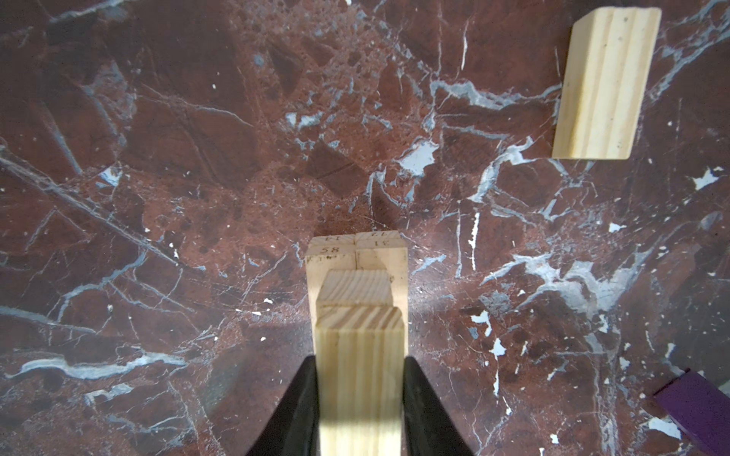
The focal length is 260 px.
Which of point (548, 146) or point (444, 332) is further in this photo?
point (444, 332)

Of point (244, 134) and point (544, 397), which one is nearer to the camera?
point (244, 134)

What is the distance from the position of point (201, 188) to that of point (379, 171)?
102mm

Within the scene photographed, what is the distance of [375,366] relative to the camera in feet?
0.26

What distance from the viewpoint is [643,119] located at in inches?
5.31

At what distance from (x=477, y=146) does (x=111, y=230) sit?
0.22m

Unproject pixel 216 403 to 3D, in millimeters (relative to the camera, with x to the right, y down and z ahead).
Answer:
(-102, 115, 178)

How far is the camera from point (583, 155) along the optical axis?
0.411ft

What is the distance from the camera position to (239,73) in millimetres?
133

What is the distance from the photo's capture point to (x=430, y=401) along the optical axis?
71 millimetres

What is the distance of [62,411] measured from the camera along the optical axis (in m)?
0.18

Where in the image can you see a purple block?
[695, 410]

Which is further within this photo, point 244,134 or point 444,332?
point 444,332

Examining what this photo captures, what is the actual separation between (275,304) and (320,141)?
0.10 meters

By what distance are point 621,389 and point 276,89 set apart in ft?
0.91

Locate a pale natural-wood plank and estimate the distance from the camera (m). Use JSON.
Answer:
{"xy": [359, 375], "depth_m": 0.079}

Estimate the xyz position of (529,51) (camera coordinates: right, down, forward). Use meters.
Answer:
(0.084, -0.083, 0.129)

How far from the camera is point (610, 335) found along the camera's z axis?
162mm

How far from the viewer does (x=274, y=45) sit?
13.0cm

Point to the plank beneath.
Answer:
[354, 288]
